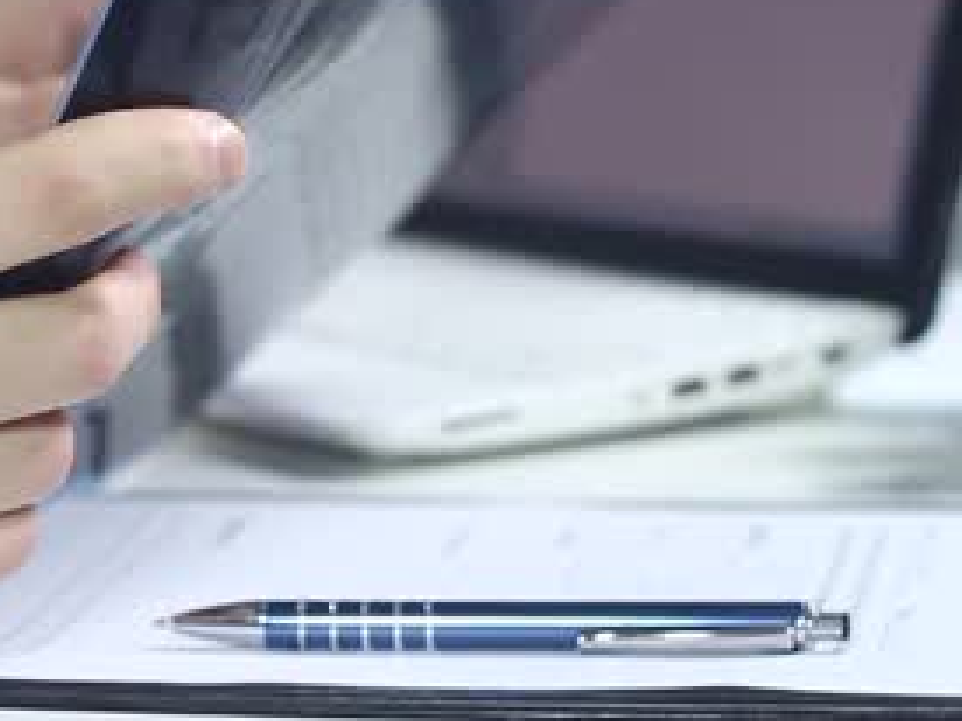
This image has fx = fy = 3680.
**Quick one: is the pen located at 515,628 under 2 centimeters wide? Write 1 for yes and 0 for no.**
1

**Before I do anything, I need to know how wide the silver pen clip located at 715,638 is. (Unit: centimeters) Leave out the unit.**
0.6

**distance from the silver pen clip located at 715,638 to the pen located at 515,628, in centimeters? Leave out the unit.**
4.1

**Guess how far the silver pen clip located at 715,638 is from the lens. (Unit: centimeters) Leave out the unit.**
76.3

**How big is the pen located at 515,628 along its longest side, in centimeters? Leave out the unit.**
14.3

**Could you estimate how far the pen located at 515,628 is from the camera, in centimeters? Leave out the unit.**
76.7

